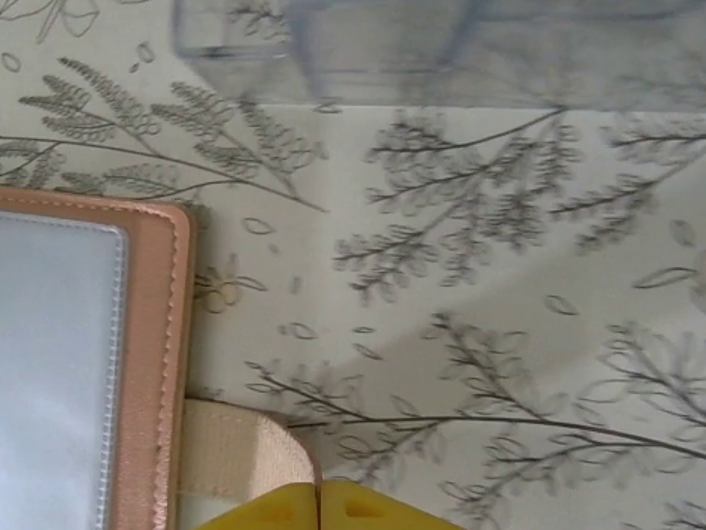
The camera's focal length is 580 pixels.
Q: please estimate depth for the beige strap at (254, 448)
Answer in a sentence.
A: The distance from the camera to the beige strap at (254, 448) is 12.2 cm.
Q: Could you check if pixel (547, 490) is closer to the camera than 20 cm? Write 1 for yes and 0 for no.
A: 1
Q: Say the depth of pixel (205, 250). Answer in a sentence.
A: Seen from the camera, pixel (205, 250) lies at a depth of 12.3 cm.
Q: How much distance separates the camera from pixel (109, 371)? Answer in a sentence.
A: In camera coordinates, pixel (109, 371) has a depth of 12.3 cm.
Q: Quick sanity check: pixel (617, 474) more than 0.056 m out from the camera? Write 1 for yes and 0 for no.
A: 1
